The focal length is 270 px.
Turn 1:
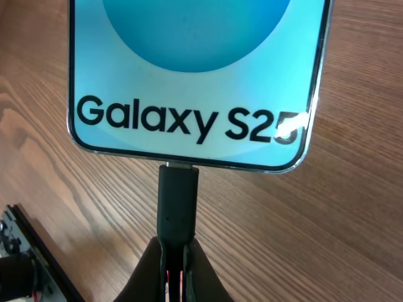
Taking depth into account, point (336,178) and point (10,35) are 73.0 cm apart.
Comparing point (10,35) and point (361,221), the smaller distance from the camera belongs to point (361,221).
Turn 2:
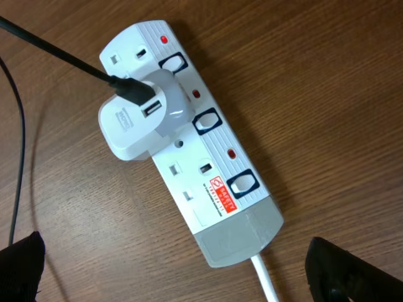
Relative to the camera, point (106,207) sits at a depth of 25.7 cm.
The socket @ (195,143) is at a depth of 21.0 cm.
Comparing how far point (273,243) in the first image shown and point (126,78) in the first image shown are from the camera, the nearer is point (126,78) in the first image shown.
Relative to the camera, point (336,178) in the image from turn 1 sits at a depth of 26.3 cm.
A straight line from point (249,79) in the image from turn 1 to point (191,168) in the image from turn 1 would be 3.1 cm long.
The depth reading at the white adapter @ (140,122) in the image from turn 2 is 18.6 cm.
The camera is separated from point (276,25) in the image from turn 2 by 22.2 cm.
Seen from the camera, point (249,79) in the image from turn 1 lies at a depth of 7.4 cm.
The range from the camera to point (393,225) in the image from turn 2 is 20.2 cm.
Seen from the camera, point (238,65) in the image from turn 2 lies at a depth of 22.8 cm.
